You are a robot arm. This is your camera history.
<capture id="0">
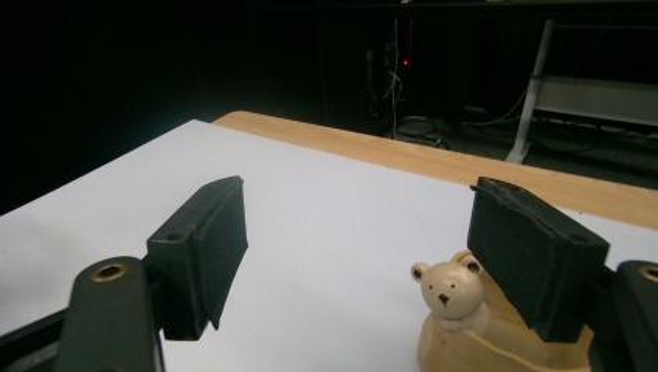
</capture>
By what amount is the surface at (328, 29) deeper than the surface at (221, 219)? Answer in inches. 50.9
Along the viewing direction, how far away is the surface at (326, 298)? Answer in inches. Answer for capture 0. 10.8
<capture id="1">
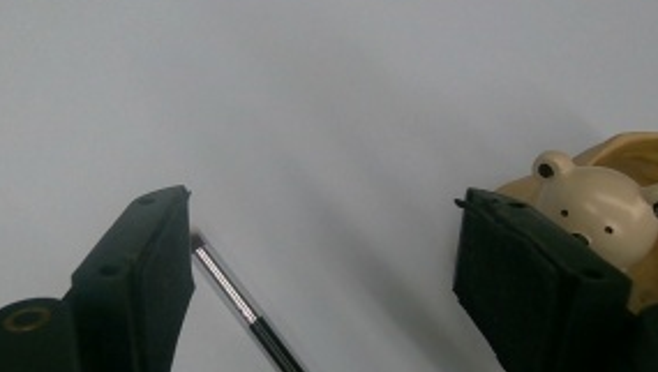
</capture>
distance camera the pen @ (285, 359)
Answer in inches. 8.2
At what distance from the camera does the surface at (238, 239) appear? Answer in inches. 8.8
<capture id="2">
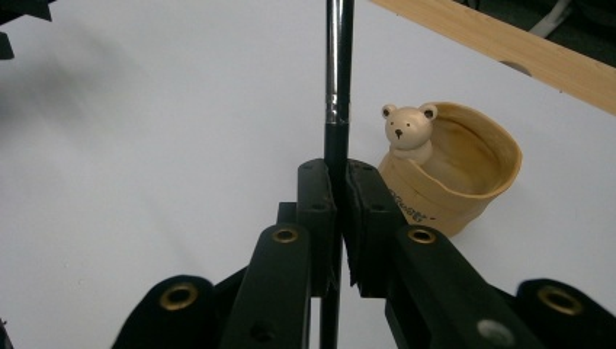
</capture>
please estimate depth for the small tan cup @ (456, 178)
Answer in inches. 10.2
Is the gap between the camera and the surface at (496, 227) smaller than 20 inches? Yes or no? Yes.
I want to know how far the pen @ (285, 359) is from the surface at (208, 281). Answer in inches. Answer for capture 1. 1.9
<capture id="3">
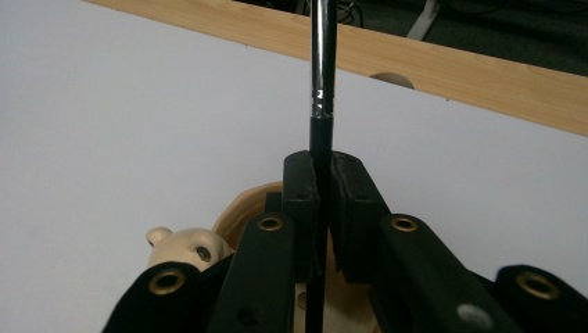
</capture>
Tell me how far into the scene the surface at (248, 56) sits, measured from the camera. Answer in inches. 12.0
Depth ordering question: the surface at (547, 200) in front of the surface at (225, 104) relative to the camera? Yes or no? Yes.
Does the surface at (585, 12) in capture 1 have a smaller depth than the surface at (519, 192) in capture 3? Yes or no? No.
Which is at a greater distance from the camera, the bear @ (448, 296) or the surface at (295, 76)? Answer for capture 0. surface at (295, 76)
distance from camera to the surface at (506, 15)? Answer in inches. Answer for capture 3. 55.7
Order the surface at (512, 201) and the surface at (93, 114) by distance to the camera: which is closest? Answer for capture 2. surface at (512, 201)
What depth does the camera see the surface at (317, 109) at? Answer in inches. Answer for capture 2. 12.8
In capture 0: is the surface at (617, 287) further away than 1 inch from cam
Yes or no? Yes.
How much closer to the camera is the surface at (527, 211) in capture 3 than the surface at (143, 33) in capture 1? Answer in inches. 2.4
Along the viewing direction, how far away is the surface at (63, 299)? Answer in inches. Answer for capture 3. 7.3
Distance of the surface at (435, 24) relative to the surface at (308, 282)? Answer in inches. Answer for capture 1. 5.7
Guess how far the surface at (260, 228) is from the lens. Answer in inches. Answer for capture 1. 8.9
